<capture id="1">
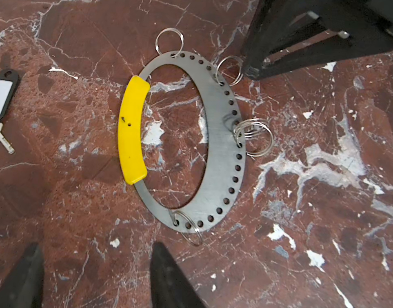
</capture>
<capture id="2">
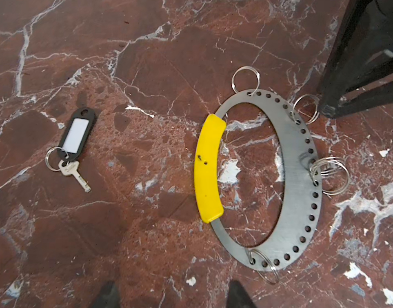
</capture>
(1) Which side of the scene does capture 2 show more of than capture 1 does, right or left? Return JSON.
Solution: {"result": "left"}
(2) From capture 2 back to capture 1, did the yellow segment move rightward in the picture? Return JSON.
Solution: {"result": "no"}
